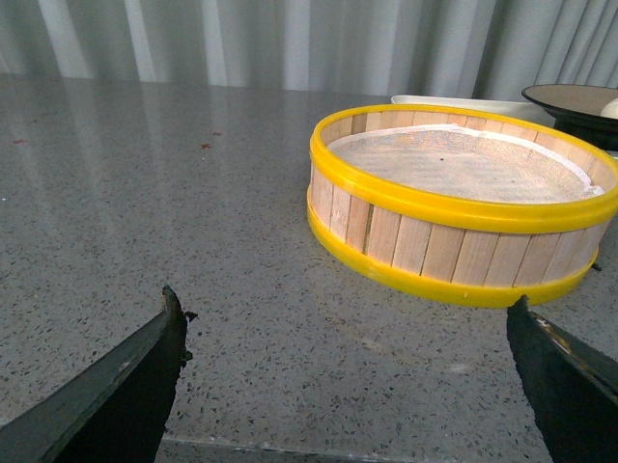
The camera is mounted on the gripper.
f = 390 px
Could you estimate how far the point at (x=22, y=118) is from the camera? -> About 52.5cm from the camera.
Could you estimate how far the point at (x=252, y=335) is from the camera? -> About 20.4cm from the camera.
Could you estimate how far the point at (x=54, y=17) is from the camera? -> About 69.2cm from the camera.
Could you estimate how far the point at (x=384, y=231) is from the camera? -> About 22.8cm from the camera.
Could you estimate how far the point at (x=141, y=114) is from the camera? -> About 56.7cm from the camera.
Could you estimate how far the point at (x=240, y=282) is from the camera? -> About 24.1cm from the camera.
